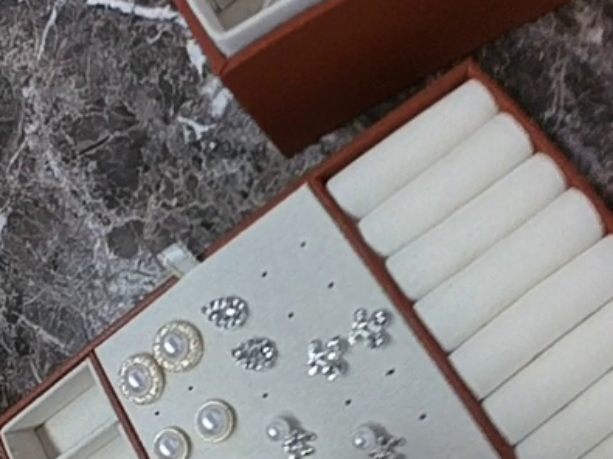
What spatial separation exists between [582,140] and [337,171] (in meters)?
0.083

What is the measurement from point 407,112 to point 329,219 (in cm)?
3.9

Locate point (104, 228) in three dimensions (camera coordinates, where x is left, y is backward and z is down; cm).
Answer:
(8.0, -20.1, -0.1)

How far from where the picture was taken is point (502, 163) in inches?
5.61

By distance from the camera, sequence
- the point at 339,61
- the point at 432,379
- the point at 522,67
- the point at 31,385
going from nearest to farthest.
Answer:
the point at 432,379 → the point at 339,61 → the point at 522,67 → the point at 31,385

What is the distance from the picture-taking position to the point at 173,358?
14.8 cm

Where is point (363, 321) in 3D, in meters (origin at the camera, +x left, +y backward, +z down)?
(-0.015, -0.139, 0.024)

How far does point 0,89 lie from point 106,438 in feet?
0.645

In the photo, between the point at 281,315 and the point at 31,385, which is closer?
the point at 281,315

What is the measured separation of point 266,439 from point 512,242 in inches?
3.39

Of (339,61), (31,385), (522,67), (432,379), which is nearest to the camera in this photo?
(432,379)

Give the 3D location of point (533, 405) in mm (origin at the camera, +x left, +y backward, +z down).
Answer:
(-58, -122, 44)

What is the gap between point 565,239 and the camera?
5.15 inches

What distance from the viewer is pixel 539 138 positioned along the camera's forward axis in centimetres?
13.9

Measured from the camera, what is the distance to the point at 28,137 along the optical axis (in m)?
0.231

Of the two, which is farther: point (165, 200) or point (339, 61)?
point (165, 200)

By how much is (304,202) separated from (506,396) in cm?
7.7

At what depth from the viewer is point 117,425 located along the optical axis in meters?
0.158

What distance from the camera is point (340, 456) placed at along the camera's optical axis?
131 millimetres

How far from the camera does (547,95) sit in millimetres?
166

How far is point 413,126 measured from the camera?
153 millimetres

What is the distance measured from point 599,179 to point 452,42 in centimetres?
6.6

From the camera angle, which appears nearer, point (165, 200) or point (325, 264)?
point (325, 264)
